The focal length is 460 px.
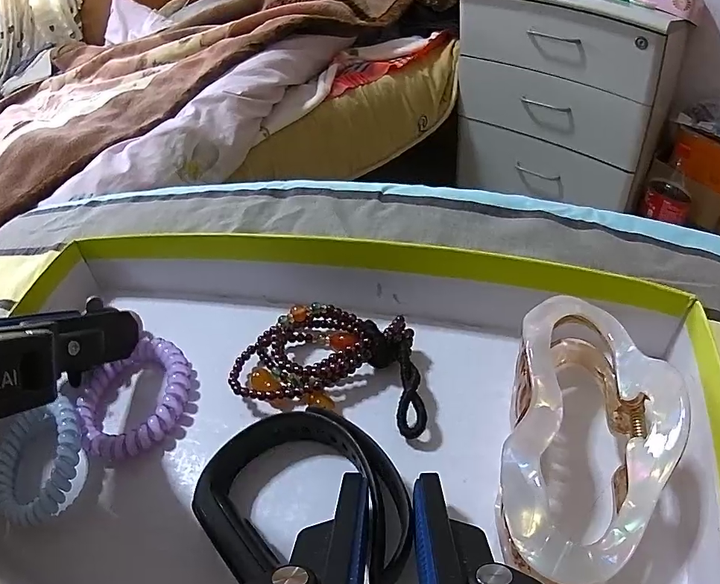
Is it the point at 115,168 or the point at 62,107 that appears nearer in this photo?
the point at 115,168

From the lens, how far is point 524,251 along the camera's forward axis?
203mm

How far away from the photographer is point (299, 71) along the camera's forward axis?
704 millimetres

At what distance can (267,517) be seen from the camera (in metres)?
0.123

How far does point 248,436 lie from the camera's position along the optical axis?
13.1cm

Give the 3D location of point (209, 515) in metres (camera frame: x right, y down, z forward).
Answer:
(-0.043, 0.059, 0.110)

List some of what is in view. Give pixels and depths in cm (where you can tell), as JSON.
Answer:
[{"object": "bed", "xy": [130, 97], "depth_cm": 75.1}, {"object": "dark beaded bracelet", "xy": [316, 358]}, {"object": "white tray", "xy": [696, 336], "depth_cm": 12.7}, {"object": "doubled black strap", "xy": [267, 441], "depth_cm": 13.6}]

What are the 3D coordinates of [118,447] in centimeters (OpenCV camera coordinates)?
(-8.4, 5.0, 13.6)

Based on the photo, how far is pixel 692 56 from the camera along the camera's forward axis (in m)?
0.782

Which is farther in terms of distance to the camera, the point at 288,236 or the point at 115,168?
the point at 115,168

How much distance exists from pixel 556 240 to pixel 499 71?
72.2 centimetres

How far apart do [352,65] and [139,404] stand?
2.587 ft

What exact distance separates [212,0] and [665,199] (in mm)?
1672

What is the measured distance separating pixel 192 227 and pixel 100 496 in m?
0.156

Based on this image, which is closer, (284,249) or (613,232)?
(284,249)

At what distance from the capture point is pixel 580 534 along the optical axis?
109mm

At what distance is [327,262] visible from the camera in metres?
0.173

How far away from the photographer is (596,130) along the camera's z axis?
2.366ft
